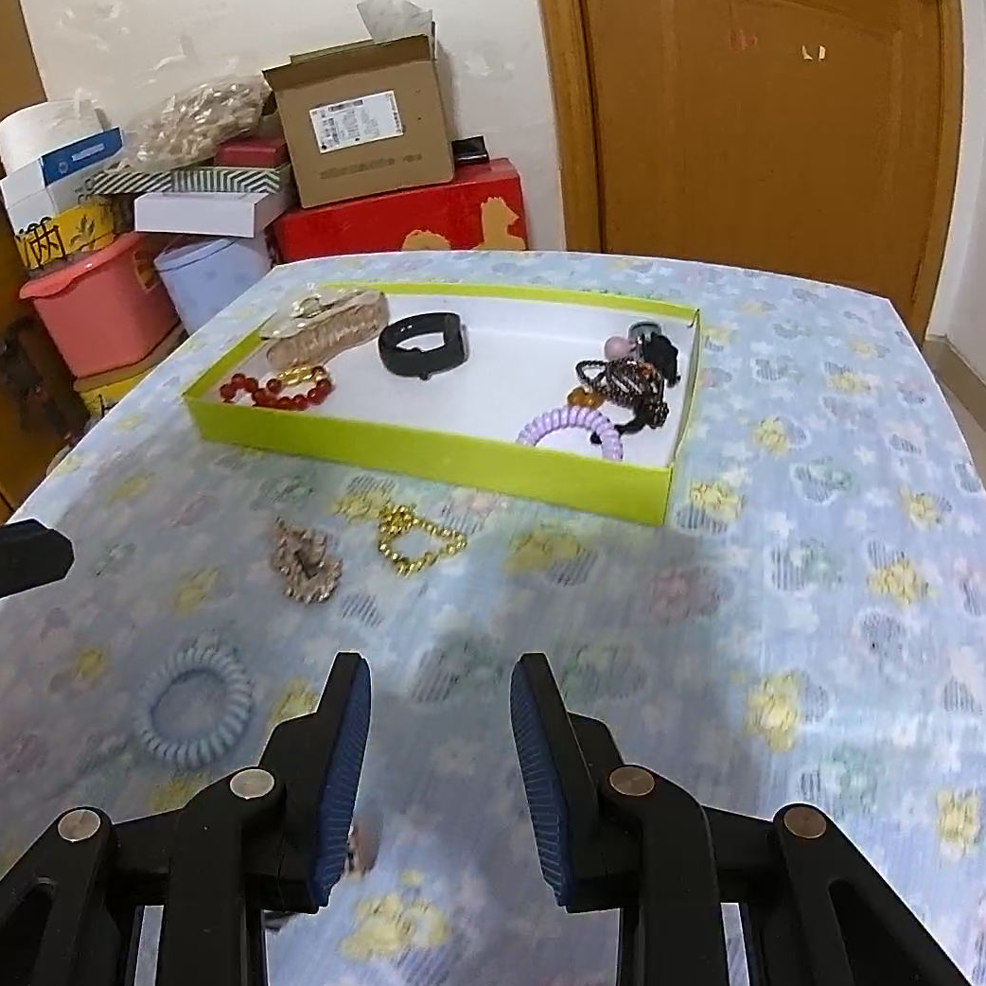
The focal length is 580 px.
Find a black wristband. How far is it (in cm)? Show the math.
Pixel: (411, 362)
Endpoints: (380, 355), (464, 338)
Apparent span = sqrt((464 - 380)^2 + (355 - 338)^2) = 86 px
Actual span: about 5.2 cm
Distance from the camera = focal length * actual span / apparent span = 580 * 5.2 / 86 = 35.1 cm
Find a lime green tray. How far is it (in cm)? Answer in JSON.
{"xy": [584, 483], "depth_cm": 23.8}
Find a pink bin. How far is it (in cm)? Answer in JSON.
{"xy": [106, 308], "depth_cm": 78.8}
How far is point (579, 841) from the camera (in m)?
0.069
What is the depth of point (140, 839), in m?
0.068
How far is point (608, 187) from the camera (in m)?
0.876
